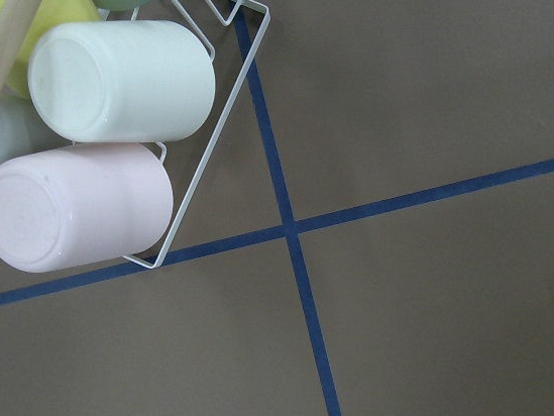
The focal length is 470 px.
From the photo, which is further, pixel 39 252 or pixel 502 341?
pixel 502 341

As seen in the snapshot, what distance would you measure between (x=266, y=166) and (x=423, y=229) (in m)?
0.133

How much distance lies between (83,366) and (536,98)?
1.379 feet

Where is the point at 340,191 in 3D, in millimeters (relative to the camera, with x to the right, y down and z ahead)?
(51, -13, 374)

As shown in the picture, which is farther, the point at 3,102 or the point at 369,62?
the point at 369,62

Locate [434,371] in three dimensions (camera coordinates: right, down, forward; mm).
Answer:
(121, 125, 361)

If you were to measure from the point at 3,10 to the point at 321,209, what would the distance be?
0.245 m

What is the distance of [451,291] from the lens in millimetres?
363

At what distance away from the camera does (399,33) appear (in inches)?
14.85

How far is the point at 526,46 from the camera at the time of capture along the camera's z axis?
36.8 cm

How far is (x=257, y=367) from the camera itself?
37.2cm

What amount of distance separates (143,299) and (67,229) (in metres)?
0.171

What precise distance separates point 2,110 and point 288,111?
0.678ft

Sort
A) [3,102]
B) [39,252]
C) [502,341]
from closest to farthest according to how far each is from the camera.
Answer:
1. [39,252]
2. [3,102]
3. [502,341]

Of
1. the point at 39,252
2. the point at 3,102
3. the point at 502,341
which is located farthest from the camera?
the point at 502,341

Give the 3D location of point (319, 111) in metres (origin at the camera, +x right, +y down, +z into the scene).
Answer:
(0.034, -0.078, 0.379)

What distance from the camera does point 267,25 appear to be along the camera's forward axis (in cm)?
38.7

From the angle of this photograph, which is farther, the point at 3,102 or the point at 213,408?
the point at 213,408

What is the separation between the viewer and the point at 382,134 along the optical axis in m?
0.374

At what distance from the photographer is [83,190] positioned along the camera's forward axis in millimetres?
232

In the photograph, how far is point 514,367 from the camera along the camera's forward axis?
1.167 ft

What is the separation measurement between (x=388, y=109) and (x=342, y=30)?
0.243ft

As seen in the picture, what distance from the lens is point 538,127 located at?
36.4 centimetres
